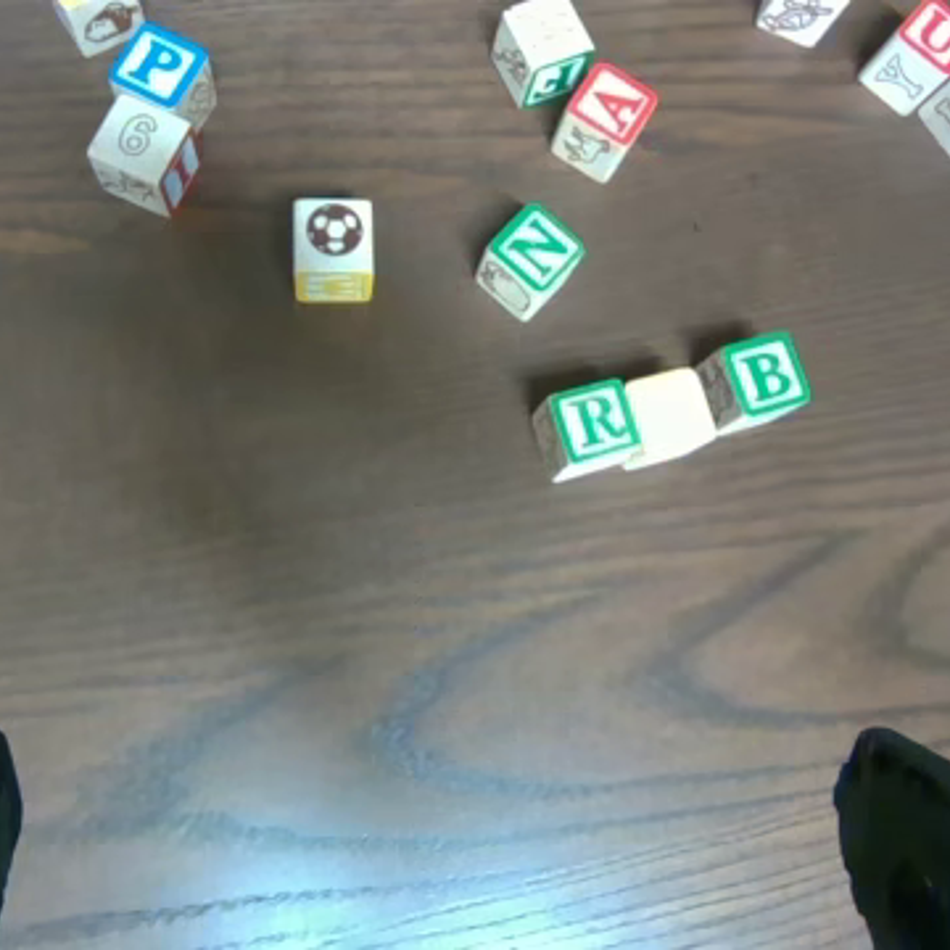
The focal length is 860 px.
Query: What two moves in the plane at right angles to the fingers would put the TCP in line with the white block at [141, 154]?
A. left 0.106 m; down 0.039 m
B. right 0.106 m; down 0.039 m
C. left 0.106 m; up 0.039 m
D. right 0.106 m; up 0.039 m
Result: C
